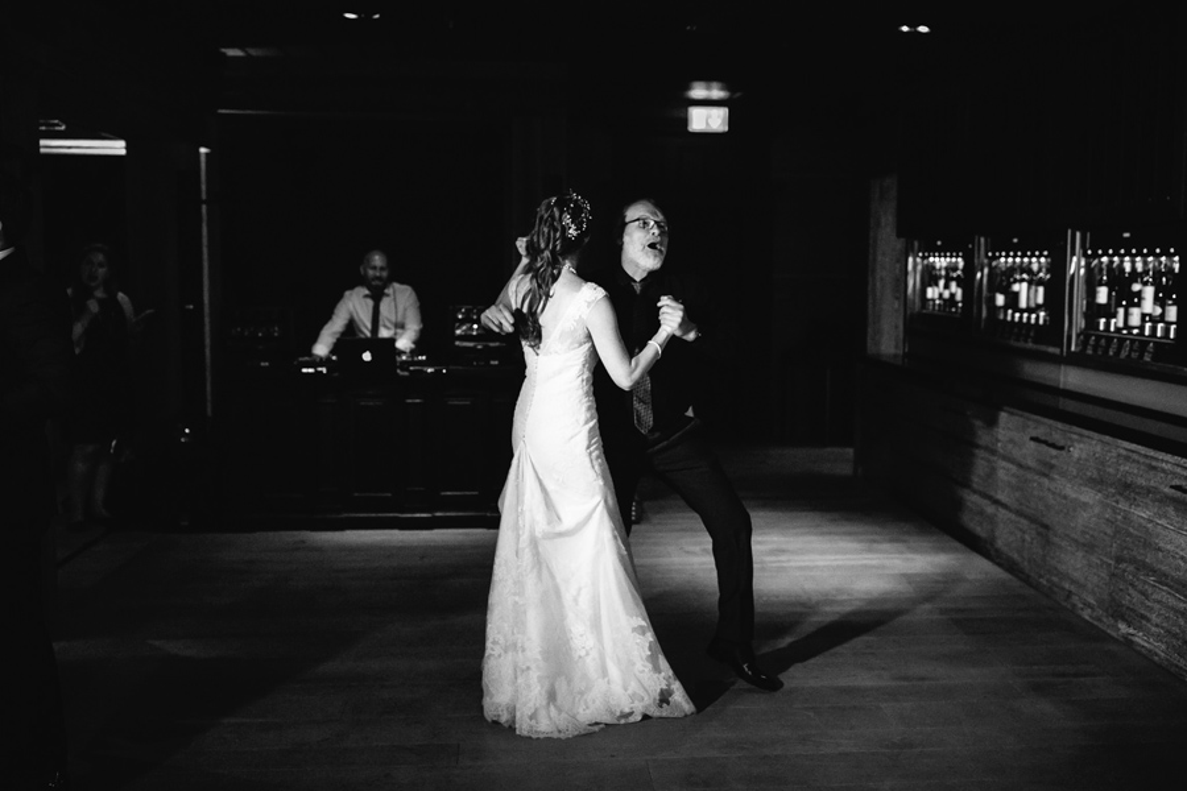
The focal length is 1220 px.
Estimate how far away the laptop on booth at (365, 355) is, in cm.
697.3
